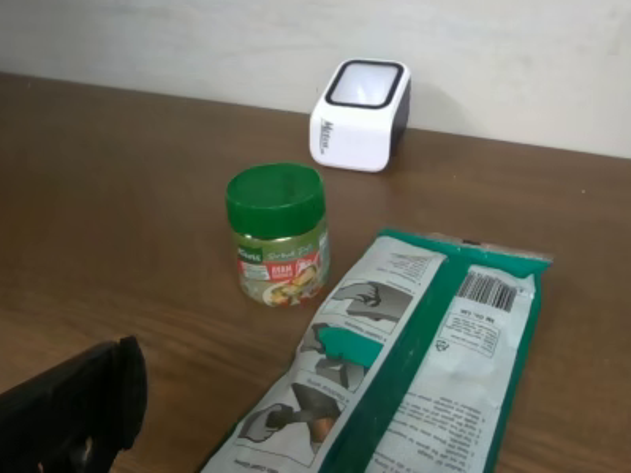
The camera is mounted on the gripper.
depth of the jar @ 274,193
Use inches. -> 13.3 in
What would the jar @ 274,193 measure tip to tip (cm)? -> 9.7 cm
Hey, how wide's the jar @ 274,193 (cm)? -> 6.2 cm
